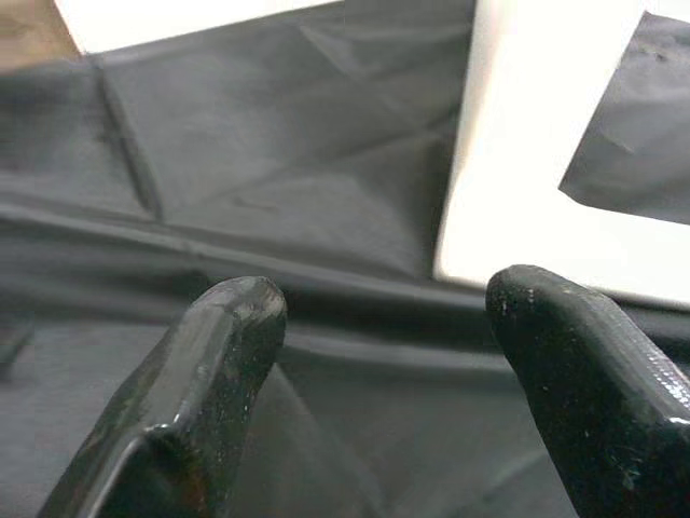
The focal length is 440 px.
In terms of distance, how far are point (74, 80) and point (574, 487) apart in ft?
1.549

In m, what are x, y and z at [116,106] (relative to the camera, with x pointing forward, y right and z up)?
(0.351, -0.187, 0.122)

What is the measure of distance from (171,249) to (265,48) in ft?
0.964

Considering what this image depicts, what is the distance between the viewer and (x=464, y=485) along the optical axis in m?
0.142

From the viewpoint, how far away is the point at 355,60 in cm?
39.7

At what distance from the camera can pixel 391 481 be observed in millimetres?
145

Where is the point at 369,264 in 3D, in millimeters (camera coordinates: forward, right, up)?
(206, 9, -3)

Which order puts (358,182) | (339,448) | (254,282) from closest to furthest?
(254,282) → (339,448) → (358,182)

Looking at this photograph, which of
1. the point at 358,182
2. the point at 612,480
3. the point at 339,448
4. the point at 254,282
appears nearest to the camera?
the point at 612,480

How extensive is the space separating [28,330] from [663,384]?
0.775 ft

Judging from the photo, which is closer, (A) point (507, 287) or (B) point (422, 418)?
(A) point (507, 287)

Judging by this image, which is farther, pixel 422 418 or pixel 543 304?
pixel 422 418

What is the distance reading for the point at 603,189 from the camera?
0.243m

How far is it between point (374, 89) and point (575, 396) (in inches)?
12.73

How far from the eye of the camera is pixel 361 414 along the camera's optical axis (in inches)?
6.40

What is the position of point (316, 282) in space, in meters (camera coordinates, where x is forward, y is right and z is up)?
(0.200, -0.015, -0.011)

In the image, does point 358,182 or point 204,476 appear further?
point 358,182

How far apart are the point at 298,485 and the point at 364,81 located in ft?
1.022

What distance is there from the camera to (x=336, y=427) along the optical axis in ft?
0.523

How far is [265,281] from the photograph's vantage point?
9.4cm

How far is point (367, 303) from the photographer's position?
19.1 cm

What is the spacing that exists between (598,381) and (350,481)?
10.7 cm

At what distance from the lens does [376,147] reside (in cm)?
28.5
